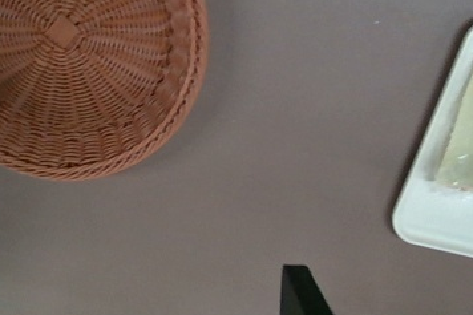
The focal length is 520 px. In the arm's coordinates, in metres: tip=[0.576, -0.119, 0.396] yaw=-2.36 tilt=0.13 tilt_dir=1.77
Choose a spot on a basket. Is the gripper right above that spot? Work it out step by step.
Basket: pixel (57, 15)
Where the gripper would land: (183, 64)
Gap right in the image ≈ -0.127 m
Gap up in the image ≈ 0.045 m
Image right, in the arm's axes = (cos(yaw), sin(yaw)) = (cos(-2.36), sin(-2.36)) = (-0.710, -0.704)
Image up, in the arm's axes = (-sin(yaw), cos(yaw)) = (0.704, -0.710)
Move = gap right * image right + gap up * image up = -0.127 * (-0.710, -0.704) + 0.045 * (0.704, -0.710) = (0.122, 0.057) m
New position = tip + move = (0.576, -0.119) + (0.122, 0.057) = (0.698, -0.062) m
Distance to move = sqrt(0.122^2 + 0.057^2) = 0.135 m
Lined up (within 0.02 m)? 0.135 >= 0.02, so no
